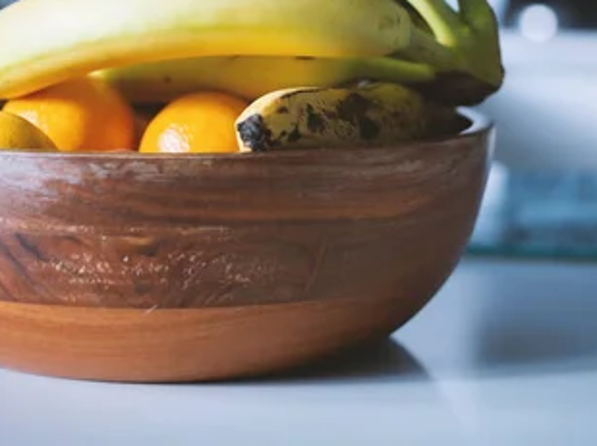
How far from the camera would you say the orange at pixel (80, 114) is? Use a full sentence.
The orange at pixel (80, 114) is at a depth of 81.2 centimetres.
Estimate how far from the lens the wooden bowl at pixel (143, 244) is. Use a full sentence.
The distance between the lens and the wooden bowl at pixel (143, 244) is 72.6 centimetres.
